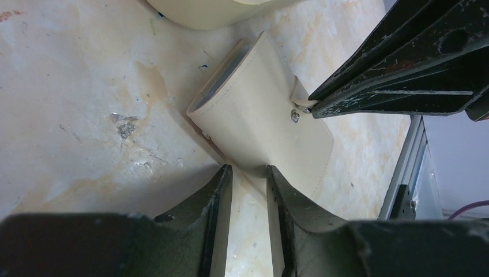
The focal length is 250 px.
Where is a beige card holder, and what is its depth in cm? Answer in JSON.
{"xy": [243, 112], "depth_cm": 13.2}
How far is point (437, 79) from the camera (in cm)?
12.3
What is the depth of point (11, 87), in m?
0.088
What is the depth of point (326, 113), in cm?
15.1
